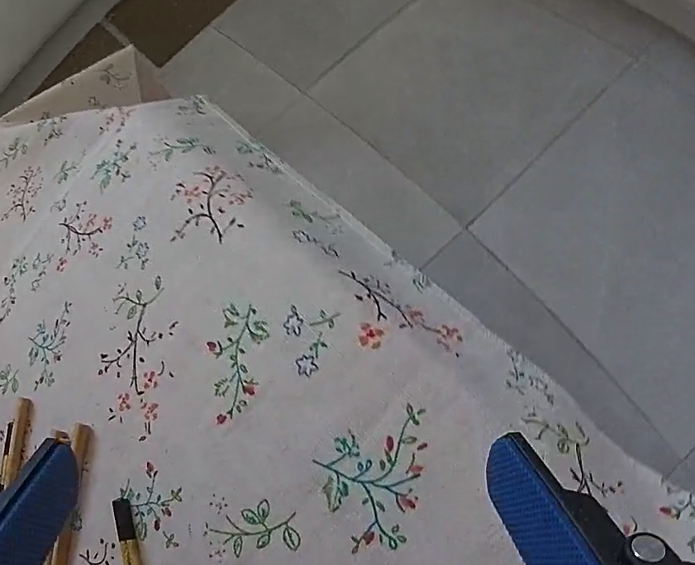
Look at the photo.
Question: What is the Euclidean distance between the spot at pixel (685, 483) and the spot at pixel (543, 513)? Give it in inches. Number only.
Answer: 14.9

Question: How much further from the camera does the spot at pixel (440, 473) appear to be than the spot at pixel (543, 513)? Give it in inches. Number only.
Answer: 3.2

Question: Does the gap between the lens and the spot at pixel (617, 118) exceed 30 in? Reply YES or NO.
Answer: NO

